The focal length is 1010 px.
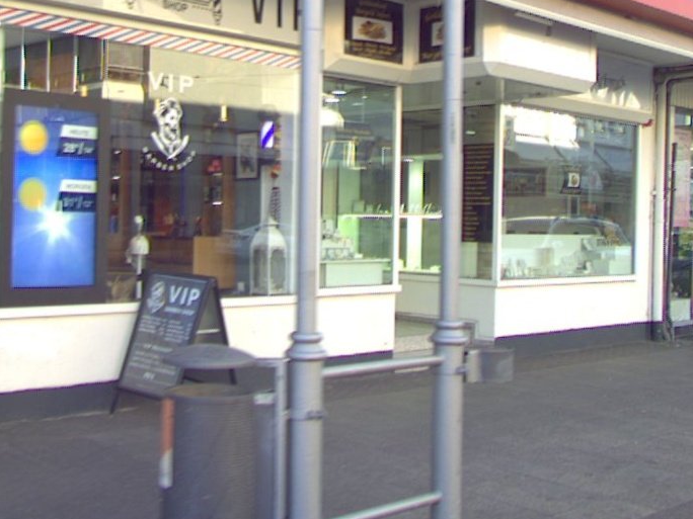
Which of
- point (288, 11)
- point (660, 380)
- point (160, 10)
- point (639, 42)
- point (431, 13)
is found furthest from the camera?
point (639, 42)

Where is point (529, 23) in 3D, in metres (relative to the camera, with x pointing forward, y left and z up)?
(9.09, -1.58, 2.00)

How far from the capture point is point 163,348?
22.7 ft

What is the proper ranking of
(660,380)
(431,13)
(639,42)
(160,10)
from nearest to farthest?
(160,10) → (431,13) → (660,380) → (639,42)

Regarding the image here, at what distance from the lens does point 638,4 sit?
9782 mm

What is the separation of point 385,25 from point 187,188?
2372 mm

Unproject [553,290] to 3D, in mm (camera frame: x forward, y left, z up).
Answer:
(11590, -2251, -322)

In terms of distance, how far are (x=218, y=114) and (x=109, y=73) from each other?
2059 mm

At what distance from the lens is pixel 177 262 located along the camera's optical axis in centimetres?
886

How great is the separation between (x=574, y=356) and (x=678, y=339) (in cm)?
286

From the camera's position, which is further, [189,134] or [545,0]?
[189,134]

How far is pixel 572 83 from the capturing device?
9805 millimetres

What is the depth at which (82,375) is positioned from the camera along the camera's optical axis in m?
7.04

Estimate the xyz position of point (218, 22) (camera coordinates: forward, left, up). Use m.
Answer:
(7.65, 1.00, 1.76)

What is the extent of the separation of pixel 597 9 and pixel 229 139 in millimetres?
3469

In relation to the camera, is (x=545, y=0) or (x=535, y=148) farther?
(x=535, y=148)

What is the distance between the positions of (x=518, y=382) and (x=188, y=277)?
304 centimetres

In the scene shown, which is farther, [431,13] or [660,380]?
[660,380]

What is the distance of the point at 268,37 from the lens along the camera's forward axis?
8.20m

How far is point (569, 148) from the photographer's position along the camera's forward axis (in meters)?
14.0

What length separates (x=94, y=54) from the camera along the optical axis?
1065 cm

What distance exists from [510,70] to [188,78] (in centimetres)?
298

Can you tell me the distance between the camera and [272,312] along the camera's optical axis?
8.38m
